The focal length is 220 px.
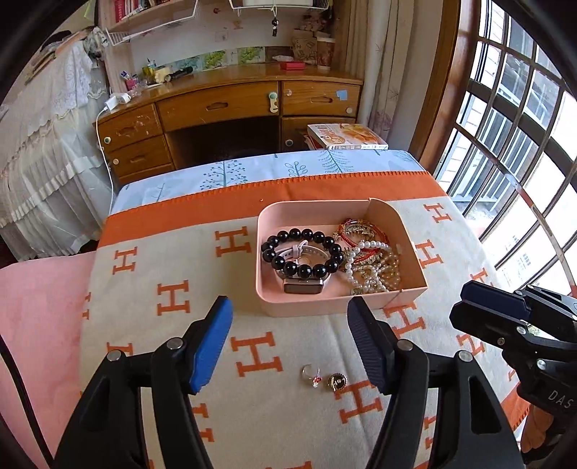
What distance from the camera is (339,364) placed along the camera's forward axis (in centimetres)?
19.9

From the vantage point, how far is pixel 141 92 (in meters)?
0.725

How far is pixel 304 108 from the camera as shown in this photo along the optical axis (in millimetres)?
776

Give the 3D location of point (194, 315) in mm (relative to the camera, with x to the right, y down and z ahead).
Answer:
(-106, 81, 228)

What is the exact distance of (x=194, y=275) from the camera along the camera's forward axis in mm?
258

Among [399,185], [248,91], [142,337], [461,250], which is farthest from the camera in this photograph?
[248,91]

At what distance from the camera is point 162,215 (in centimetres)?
31.7

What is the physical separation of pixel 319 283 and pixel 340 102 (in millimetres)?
850

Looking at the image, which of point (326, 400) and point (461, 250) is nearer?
point (326, 400)

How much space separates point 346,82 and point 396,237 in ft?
2.545

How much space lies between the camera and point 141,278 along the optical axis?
251 millimetres

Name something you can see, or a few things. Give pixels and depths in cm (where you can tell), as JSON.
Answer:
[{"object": "white-strapped watch", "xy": [302, 285], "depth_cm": 22.8}, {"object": "blanket", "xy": [152, 299], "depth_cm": 23.5}, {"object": "silver ring", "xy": [308, 375]}, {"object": "book", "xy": [348, 137], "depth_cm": 66.5}, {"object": "black bead bracelet", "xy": [303, 253]}]

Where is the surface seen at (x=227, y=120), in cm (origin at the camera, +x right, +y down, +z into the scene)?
(-24.0, -50.1, 77.4)

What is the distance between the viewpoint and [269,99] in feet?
2.388

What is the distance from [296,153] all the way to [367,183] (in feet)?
0.512

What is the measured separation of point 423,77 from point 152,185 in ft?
3.022

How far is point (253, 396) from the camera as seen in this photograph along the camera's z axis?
18.0 cm

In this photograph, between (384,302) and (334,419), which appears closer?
(334,419)
